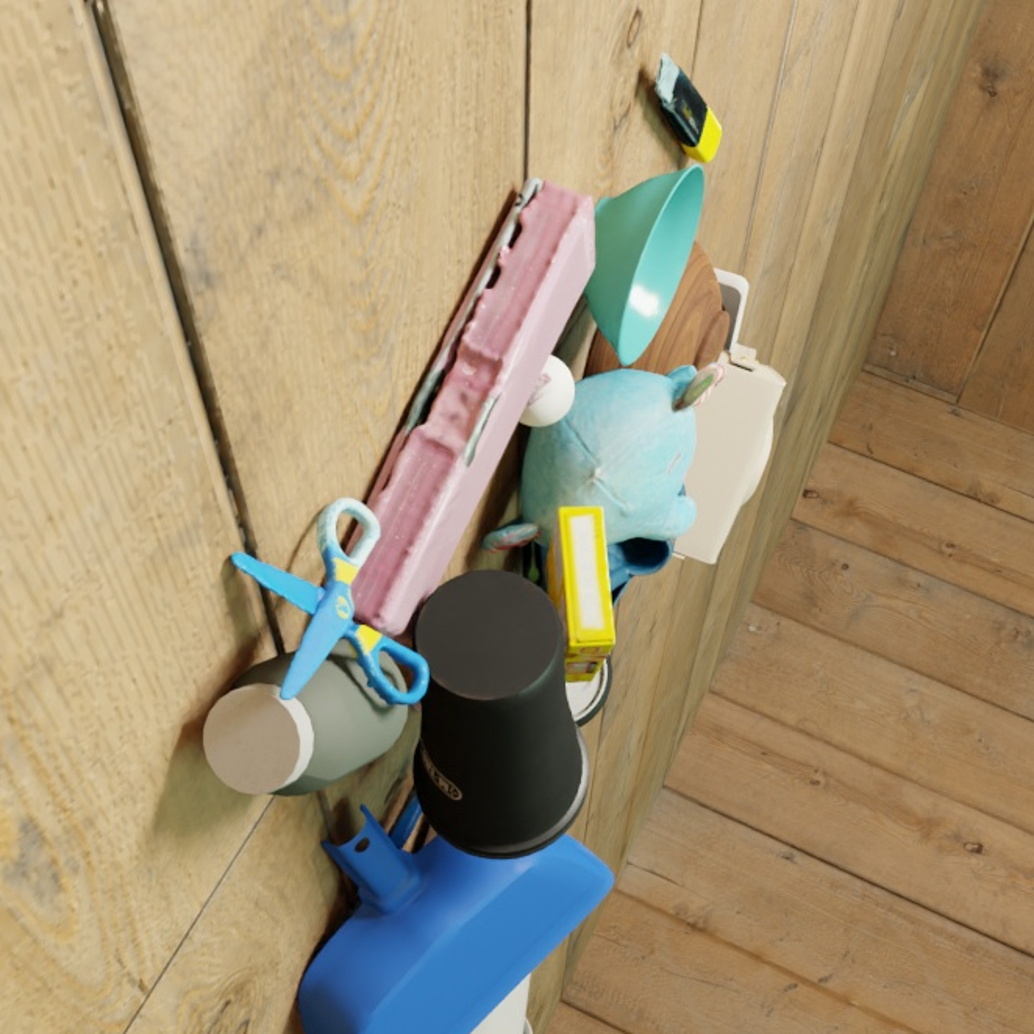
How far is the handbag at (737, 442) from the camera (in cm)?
134.6
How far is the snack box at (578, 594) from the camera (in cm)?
81.5
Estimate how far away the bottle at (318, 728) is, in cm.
61.9
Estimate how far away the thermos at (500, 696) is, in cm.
78.0
